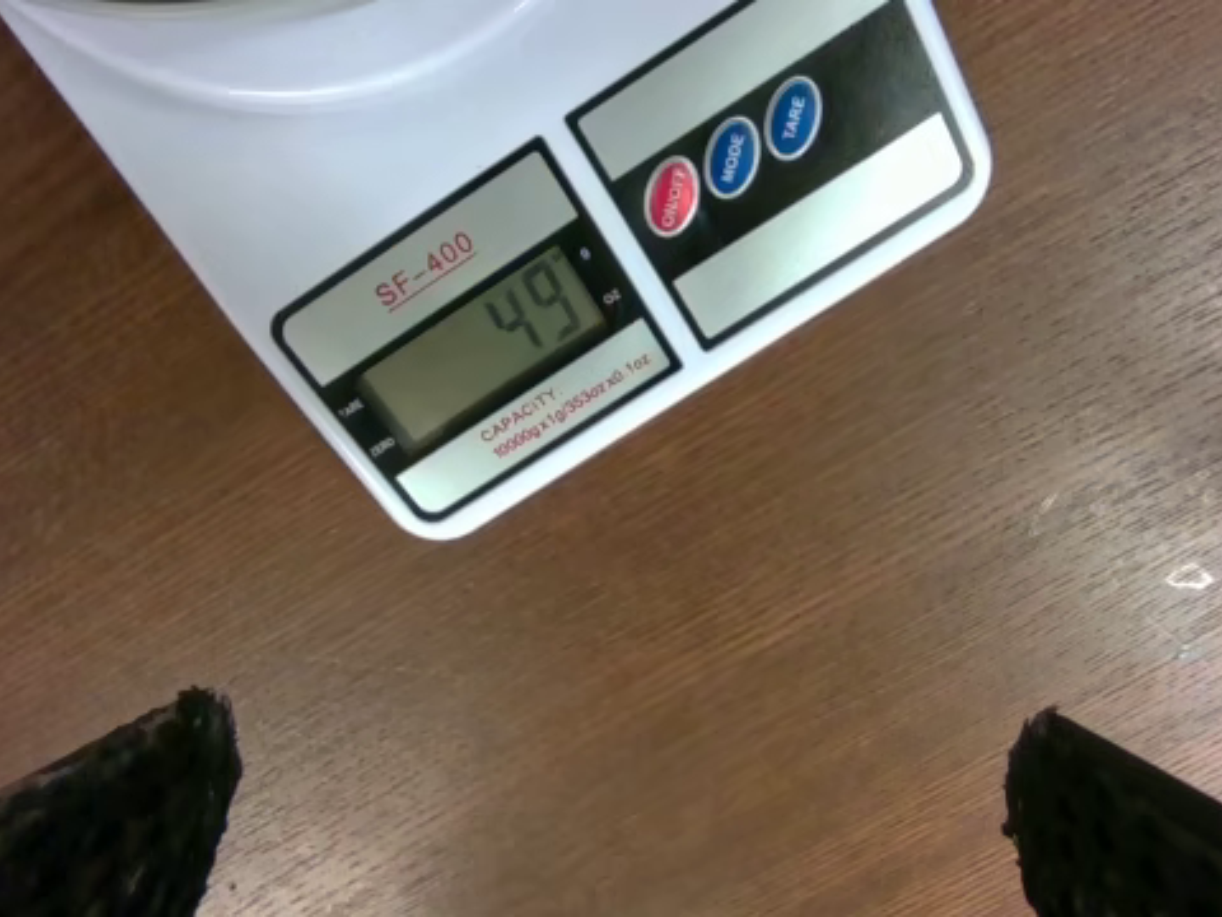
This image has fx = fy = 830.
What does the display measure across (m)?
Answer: 0.019 meters
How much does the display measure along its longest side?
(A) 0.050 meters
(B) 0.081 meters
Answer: A
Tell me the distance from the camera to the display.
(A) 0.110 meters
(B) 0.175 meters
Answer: B
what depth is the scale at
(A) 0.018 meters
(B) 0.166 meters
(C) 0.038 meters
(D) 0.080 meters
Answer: B
